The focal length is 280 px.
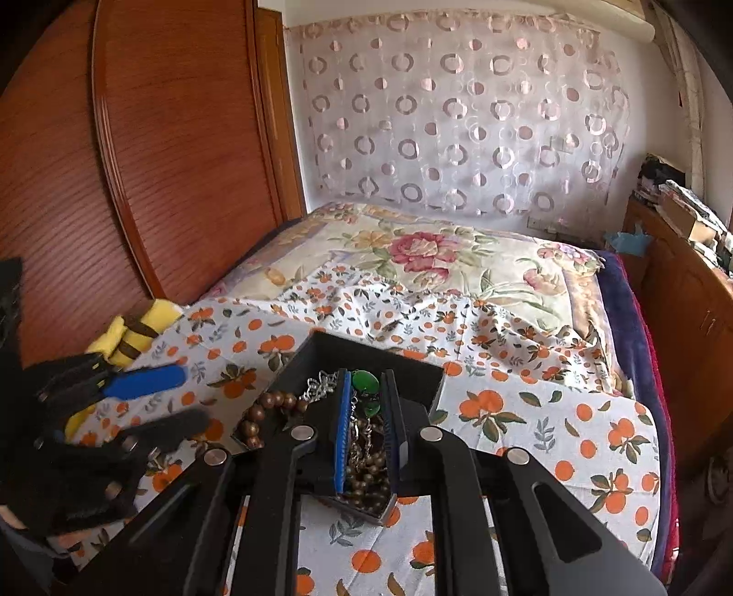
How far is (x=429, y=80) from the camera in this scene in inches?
51.79

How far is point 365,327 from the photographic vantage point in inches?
27.99

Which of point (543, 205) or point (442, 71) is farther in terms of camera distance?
point (543, 205)

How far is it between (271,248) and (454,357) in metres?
0.769

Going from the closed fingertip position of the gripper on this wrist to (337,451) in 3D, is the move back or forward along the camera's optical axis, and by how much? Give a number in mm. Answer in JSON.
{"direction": "back", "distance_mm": 55}

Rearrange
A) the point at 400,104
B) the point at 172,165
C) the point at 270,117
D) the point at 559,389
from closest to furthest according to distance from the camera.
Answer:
the point at 559,389, the point at 172,165, the point at 270,117, the point at 400,104

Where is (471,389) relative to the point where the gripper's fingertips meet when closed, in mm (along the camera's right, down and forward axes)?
(104, 43, 130)

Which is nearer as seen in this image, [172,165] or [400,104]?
[172,165]

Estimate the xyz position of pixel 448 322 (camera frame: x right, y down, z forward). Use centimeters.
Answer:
(21.7, 3.4, 71.2)

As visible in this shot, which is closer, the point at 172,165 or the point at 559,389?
the point at 559,389

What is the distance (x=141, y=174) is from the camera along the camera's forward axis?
1.894 feet

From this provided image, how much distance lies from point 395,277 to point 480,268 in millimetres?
300

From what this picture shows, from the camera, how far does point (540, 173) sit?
55.20 inches

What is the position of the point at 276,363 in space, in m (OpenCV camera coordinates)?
(-0.102, 0.062, 0.309)

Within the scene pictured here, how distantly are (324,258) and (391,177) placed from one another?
1.197m

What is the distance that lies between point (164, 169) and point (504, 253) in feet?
4.044

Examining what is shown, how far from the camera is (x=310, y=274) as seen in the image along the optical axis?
92.1cm

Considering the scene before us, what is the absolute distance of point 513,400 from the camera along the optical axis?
240mm

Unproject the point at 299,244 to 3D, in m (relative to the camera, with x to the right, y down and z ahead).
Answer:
(-0.251, -0.247, 1.039)

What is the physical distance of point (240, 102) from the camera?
82.5 cm

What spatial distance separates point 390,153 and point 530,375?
1747 mm

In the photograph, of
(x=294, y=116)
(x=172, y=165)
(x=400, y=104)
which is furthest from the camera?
(x=294, y=116)

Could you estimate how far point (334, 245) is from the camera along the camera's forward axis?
3.496 ft

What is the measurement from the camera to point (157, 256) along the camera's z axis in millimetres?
719

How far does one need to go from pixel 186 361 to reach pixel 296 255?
0.713 m

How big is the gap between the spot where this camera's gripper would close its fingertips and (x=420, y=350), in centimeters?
52.5

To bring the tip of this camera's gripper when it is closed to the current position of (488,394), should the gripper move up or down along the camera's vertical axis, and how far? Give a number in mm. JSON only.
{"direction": "down", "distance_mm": 48}
